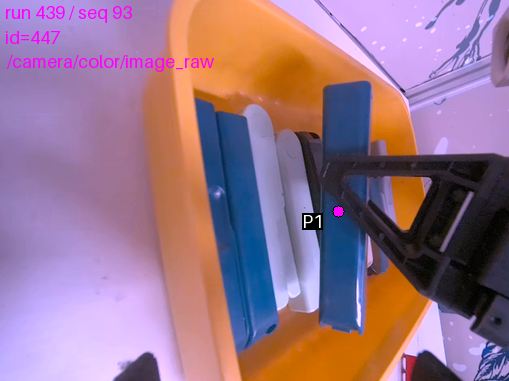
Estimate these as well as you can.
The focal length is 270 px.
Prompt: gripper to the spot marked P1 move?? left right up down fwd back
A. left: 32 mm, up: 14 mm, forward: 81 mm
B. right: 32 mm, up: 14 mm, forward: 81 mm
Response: B.

